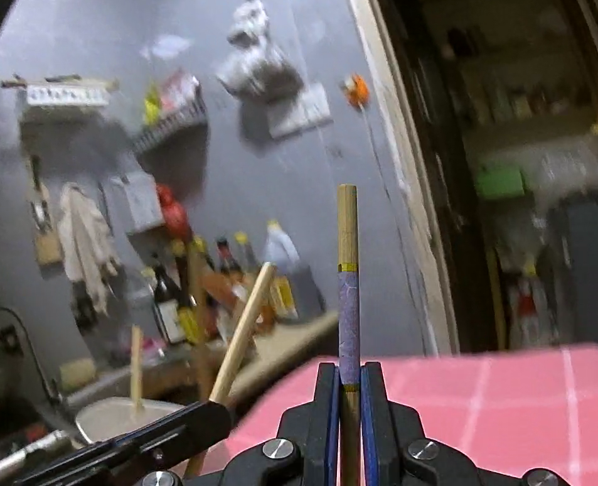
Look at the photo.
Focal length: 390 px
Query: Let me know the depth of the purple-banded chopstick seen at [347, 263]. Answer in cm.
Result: The camera is 12.4 centimetres from the purple-banded chopstick seen at [347, 263].
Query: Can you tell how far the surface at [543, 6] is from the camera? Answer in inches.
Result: Roughly 57.4 inches from the viewpoint.
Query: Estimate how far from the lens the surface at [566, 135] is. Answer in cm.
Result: 157.7 centimetres, roughly.
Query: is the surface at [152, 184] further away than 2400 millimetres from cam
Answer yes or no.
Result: No
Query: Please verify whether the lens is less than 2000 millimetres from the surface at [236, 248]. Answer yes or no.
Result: Yes
